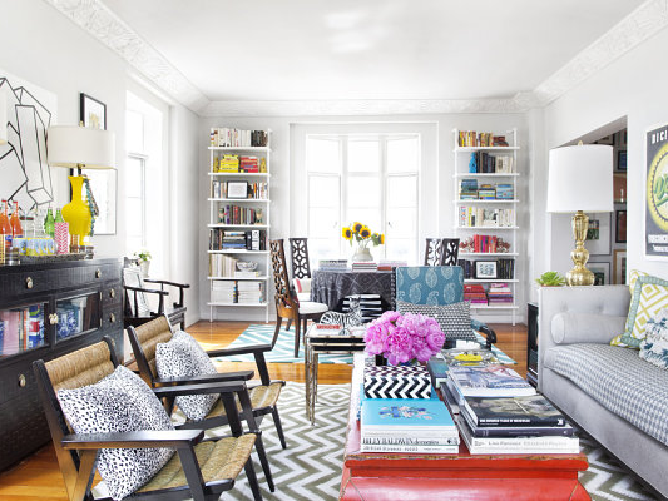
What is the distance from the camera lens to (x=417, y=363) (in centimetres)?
281

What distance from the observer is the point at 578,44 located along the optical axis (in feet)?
15.8

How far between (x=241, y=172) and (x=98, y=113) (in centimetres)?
267

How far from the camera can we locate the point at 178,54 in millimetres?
5096

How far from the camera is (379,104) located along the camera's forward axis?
686 centimetres

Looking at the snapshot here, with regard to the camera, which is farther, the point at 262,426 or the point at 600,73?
the point at 600,73

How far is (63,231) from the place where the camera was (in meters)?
3.26

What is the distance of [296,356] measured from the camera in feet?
16.8

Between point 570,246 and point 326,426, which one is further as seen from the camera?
point 570,246

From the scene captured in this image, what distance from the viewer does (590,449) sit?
113 inches

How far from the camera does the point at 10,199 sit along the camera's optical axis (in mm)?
3154

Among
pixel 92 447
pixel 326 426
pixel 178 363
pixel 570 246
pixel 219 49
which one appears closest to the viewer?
pixel 92 447

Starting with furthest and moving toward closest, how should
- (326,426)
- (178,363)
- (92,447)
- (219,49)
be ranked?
(219,49) > (326,426) > (178,363) > (92,447)

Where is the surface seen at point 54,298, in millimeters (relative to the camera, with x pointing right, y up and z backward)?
(-1579, -273, -2957)

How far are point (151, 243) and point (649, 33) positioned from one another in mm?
5253

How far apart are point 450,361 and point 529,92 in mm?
4863

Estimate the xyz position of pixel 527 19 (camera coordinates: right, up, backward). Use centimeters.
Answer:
(155, 186, -422)

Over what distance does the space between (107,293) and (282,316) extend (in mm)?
2213

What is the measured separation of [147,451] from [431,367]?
1339mm

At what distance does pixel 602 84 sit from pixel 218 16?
3602 millimetres

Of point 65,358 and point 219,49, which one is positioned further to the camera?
point 219,49

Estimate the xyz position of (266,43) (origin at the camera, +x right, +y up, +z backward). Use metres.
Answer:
(-0.62, 1.90, -4.79)

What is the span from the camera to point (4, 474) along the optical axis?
261 cm
